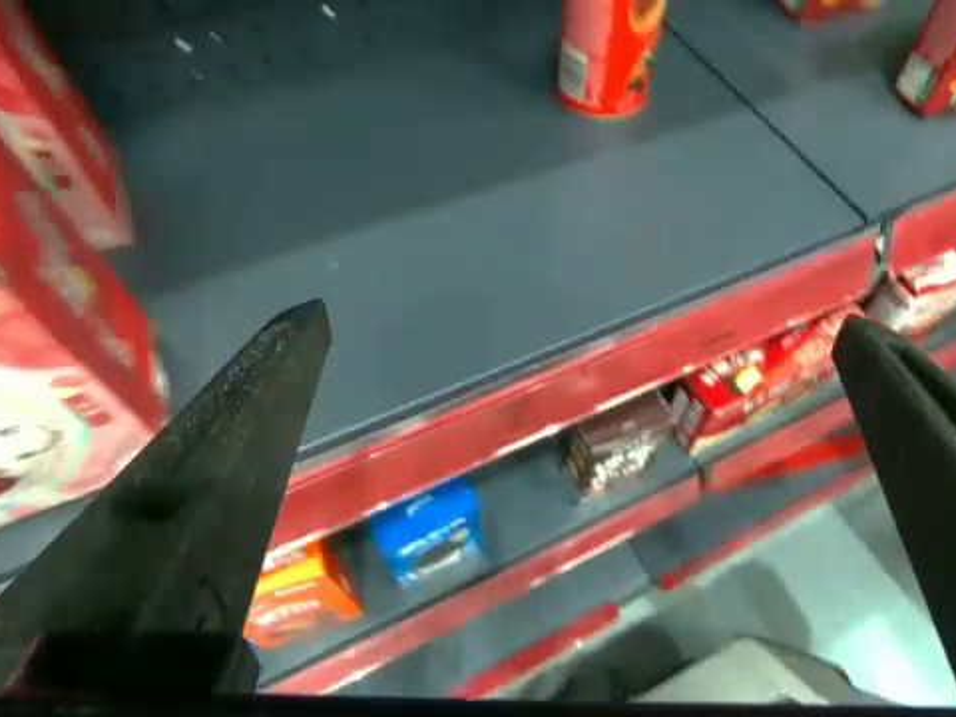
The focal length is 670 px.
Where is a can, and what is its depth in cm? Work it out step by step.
Position in the image: (612, 30)
Opposite edges: (560, 52), (653, 60)
Span in pixels = √((653 − 560)² + (60 − 52)²) = 93 px
Physical span ≈ 6.2 cm
Distance = focal length × physical span ÷ span in pixels = 670 × 6.2 ÷ 93 = 44.7 cm
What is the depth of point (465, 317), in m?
0.366
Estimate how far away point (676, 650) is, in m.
1.129
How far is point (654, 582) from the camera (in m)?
1.068
